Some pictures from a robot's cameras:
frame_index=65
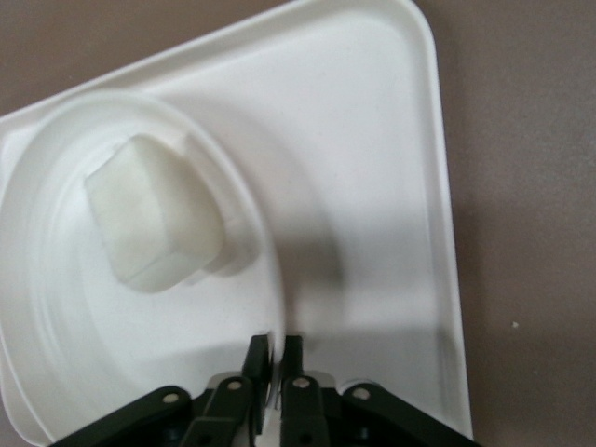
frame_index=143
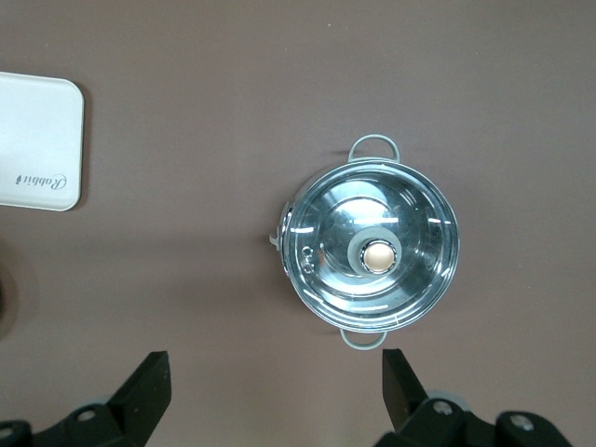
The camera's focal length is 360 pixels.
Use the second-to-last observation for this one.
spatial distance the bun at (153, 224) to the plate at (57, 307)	131 mm.
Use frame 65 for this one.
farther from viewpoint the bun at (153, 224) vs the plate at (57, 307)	The plate.
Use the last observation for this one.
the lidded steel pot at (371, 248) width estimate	236 mm.
